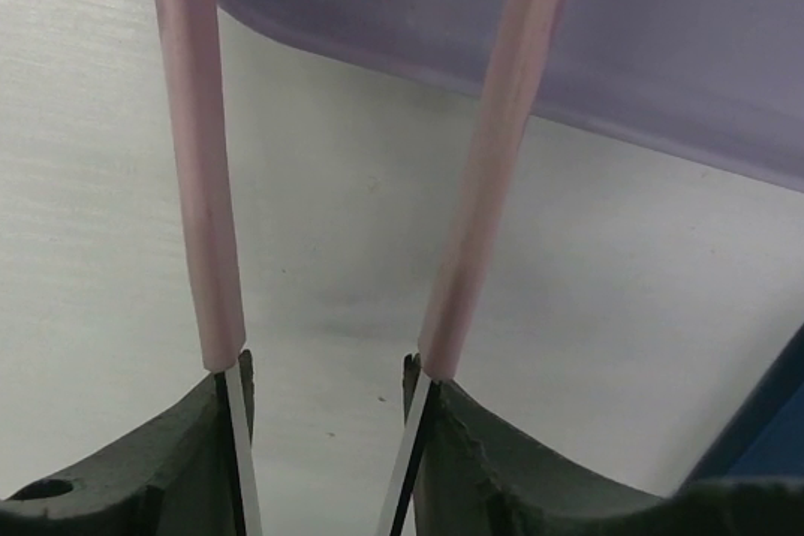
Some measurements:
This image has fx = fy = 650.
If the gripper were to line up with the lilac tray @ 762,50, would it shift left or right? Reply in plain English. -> Right, no doubt.
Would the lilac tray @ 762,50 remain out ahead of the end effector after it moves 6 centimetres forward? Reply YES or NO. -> NO.
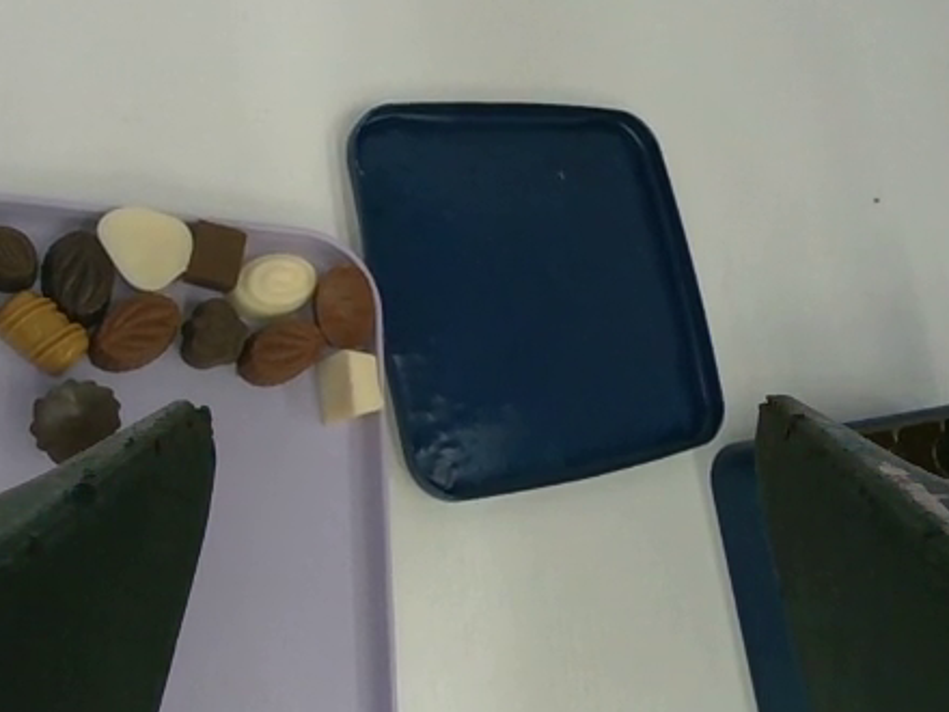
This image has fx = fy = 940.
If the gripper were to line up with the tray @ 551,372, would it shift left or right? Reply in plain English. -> Right, no doubt.
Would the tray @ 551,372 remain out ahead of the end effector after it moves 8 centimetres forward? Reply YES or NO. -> YES.
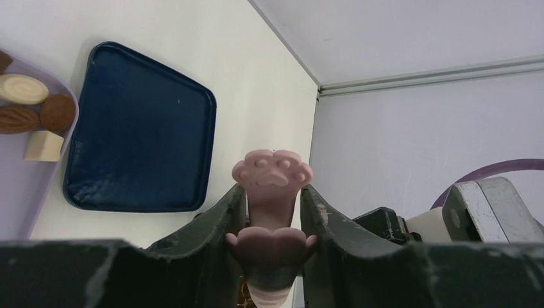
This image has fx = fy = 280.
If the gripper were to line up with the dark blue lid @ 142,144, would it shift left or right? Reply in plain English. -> Left, no doubt.
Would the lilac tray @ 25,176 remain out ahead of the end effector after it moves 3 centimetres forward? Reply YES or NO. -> YES.
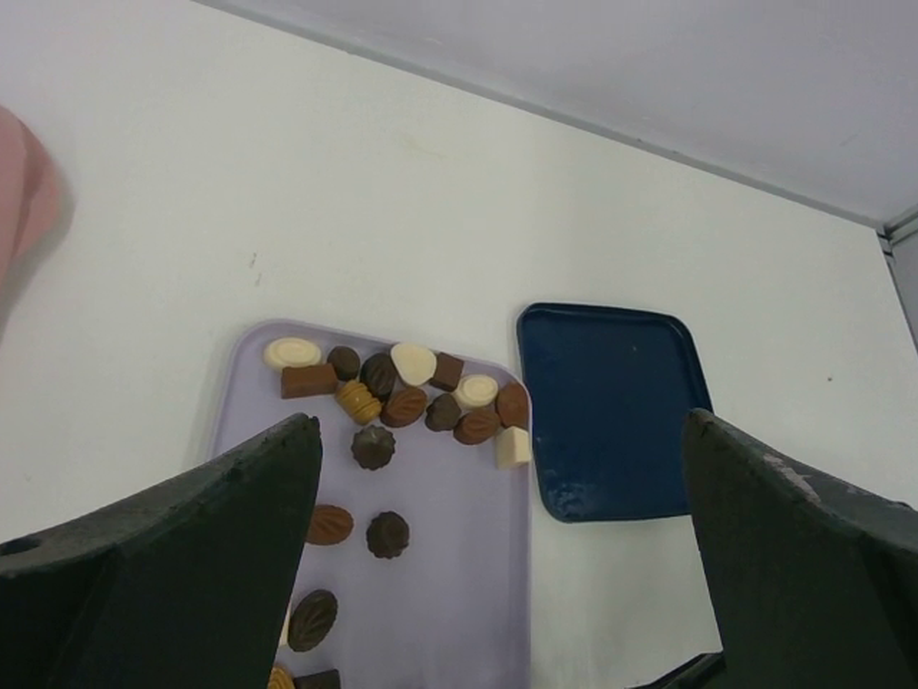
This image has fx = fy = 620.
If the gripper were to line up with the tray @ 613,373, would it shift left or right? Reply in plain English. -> Right, no doubt.
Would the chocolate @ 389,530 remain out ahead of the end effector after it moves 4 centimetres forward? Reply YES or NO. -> YES.
